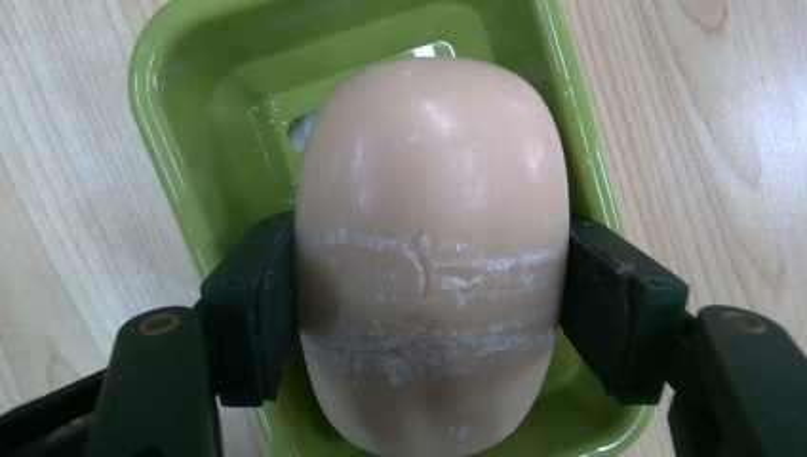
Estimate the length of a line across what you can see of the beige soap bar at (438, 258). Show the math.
Real size ~ 5.2 cm
Opposite edges: (295, 258), (564, 258)
Apparent size = 564 - 295 = 269 px
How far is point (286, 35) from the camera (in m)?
0.10
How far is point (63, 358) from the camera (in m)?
0.12
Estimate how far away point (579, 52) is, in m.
0.13
